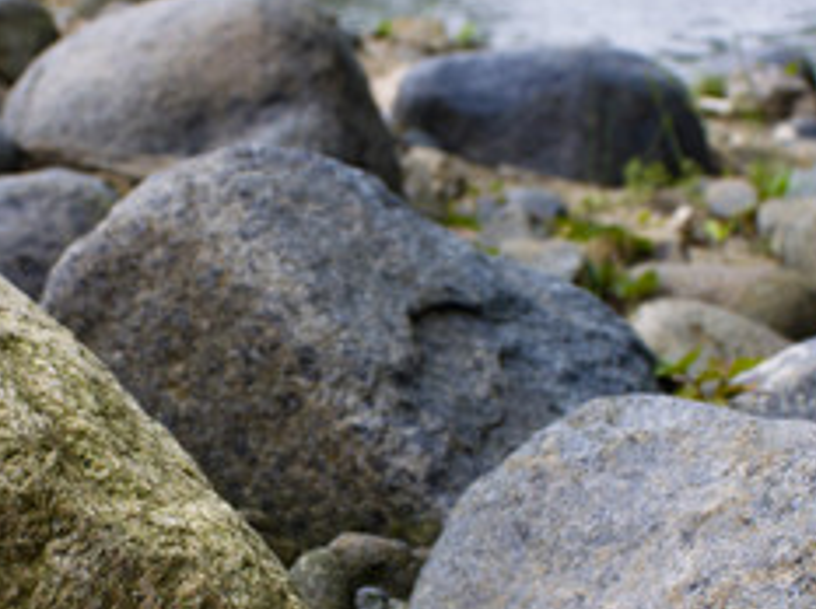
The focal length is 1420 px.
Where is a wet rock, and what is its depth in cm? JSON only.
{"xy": [327, 341], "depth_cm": 127.5}
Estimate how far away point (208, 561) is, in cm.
80.1
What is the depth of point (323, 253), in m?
1.326
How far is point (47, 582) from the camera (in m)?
0.750
